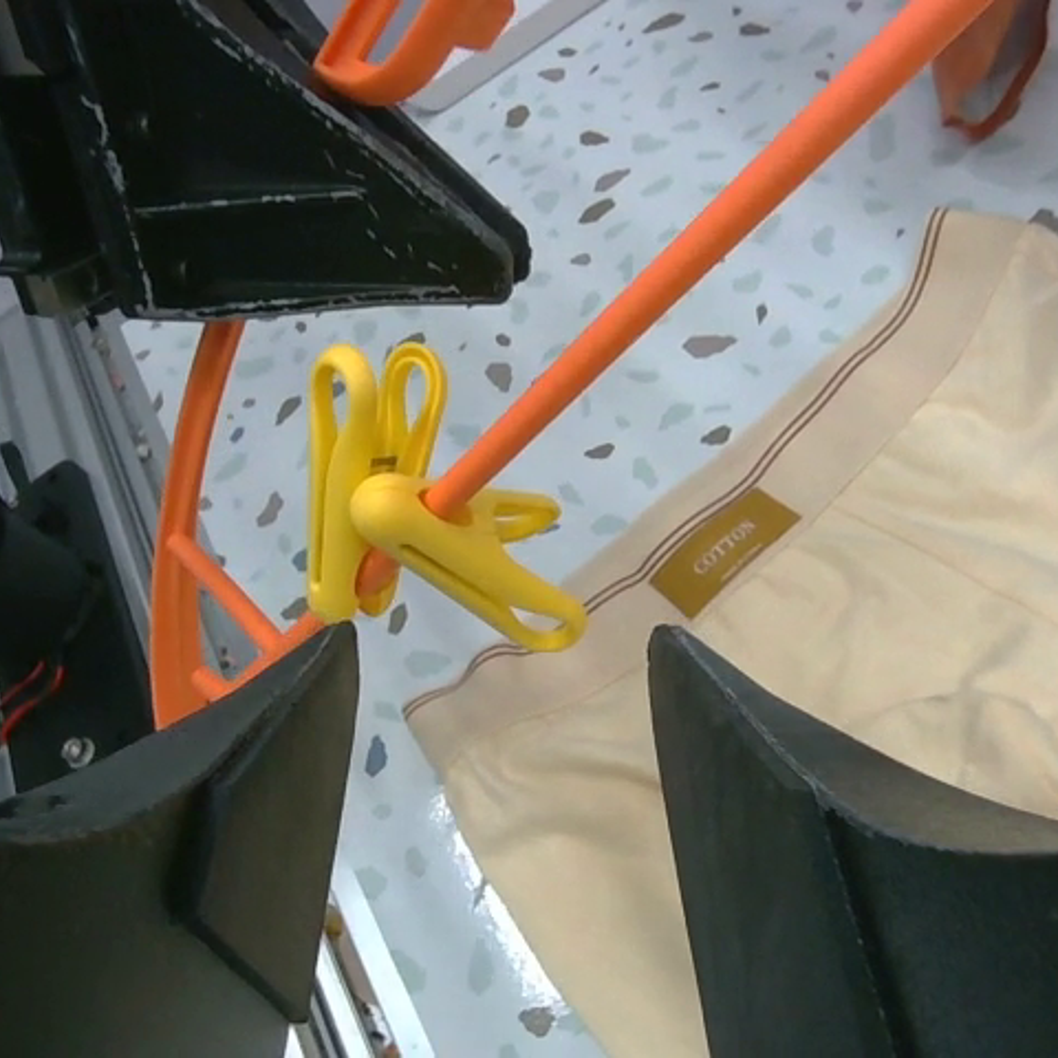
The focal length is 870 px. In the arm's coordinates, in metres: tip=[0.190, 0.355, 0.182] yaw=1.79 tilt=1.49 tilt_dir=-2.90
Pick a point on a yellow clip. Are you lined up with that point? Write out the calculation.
Yellow clip: pixel (459, 556)
Going straight down, the gripper lands at: (682, 871)
Gap right in the image: about -0.009 m
Gap up in the image: about 0.021 m
Image right, in the arm's axes = (cos(yaw), sin(yaw)) = (cos(1.79), sin(1.79)) = (-0.217, 0.976)
Image up, in the arm's axes = (-sin(yaw), cos(yaw)) = (-0.976, -0.217)
Move = gap right * image right + gap up * image up = -0.009 * (-0.217, 0.976) + 0.021 * (-0.976, -0.217) = (-0.019, -0.013) m
New position = tip + move = (0.190, 0.355) + (-0.019, -0.013) = (0.171, 0.342) m
Length of the move = sqrt((-0.019)^2 + (-0.013)^2) = 0.023 m
Lined up (within 0.02 m)? 0.023 >= 0.02, so no
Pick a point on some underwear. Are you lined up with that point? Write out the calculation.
Underwear: pixel (940, 552)
Going straight down, the gripper lands at: (682, 871)
Gap right in the image: about 0.100 m
Gap up in the image: about 0.093 m
Image right, in the arm's axes = (cos(yaw), sin(yaw)) = (cos(1.79), sin(1.79)) = (-0.217, 0.976)
Image up, in the arm's axes = (-sin(yaw), cos(yaw)) = (-0.976, -0.217)
Move = gap right * image right + gap up * image up = 0.100 * (-0.217, 0.976) + 0.093 * (-0.976, -0.217) = (-0.112, 0.077) m
New position = tip + move = (0.190, 0.355) + (-0.112, 0.077) = (0.078, 0.432) m
Length of the move = sqrt((-0.112)^2 + 0.077^2) = 0.136 m
Lined up (within 0.02 m)? 0.136 >= 0.02, so no
